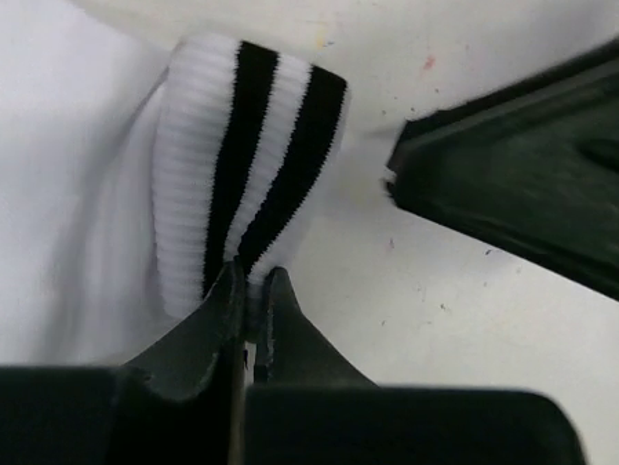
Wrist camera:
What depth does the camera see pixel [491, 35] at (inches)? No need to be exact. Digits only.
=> 8
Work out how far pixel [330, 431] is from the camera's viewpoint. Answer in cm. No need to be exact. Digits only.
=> 3
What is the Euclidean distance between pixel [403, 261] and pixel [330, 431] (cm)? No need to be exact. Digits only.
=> 18
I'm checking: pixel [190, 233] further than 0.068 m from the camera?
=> yes
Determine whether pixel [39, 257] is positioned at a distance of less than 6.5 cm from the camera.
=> no
